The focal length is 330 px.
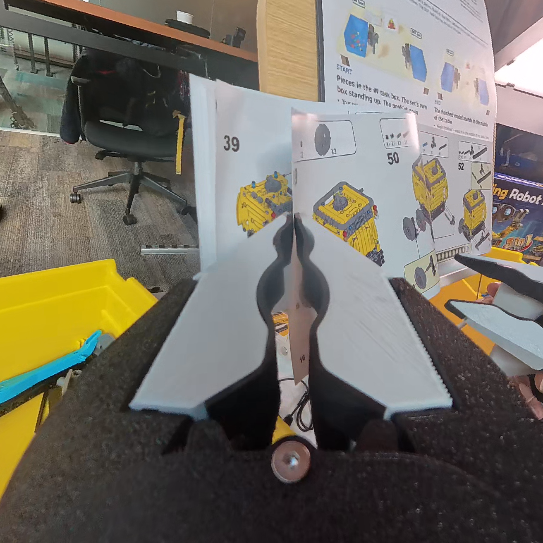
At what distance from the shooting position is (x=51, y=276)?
0.963 feet

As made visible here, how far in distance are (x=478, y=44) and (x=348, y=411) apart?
0.421m

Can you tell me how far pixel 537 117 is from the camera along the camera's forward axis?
558mm

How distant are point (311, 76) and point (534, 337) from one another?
8.43 inches

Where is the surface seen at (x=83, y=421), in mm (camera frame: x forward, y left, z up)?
(67, 34, -27)

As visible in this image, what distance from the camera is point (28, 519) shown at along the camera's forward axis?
0.055m

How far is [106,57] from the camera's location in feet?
6.308

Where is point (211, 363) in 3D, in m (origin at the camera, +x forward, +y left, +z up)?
(0.075, 0.012, -0.019)

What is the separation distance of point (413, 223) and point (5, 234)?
6.526ft

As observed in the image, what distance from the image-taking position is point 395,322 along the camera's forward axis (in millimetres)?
81

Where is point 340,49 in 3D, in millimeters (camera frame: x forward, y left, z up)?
(207, -47, 147)

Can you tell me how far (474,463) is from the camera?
55mm

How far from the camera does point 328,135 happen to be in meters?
0.183

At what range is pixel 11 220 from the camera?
1812 mm

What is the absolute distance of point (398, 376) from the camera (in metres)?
0.069
